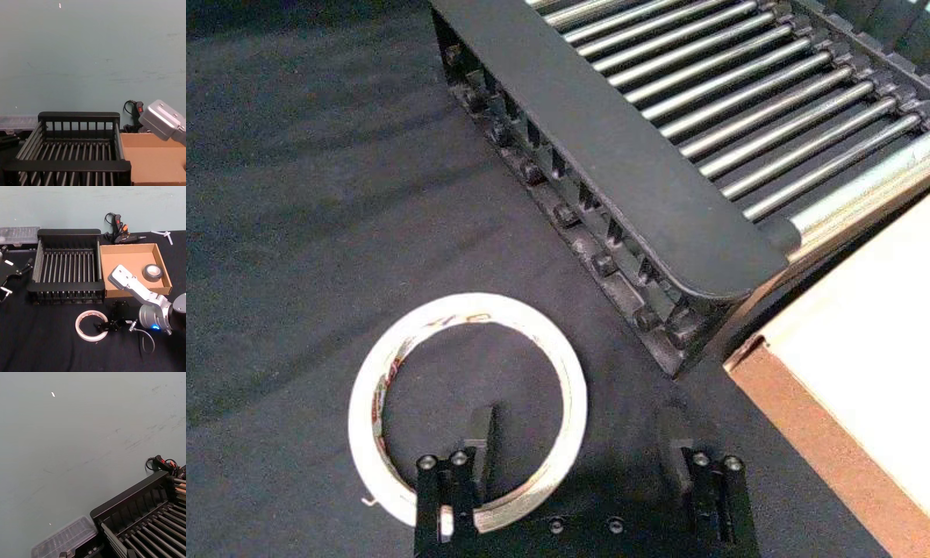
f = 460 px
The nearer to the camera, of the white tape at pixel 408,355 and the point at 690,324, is the point at 690,324.
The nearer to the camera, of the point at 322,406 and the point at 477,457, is the point at 477,457.
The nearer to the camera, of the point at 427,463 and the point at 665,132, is the point at 427,463.
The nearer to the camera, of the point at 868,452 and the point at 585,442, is the point at 868,452.
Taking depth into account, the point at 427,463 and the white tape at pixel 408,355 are 6.0 centimetres apart.
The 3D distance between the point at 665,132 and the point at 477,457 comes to 18.8 centimetres.
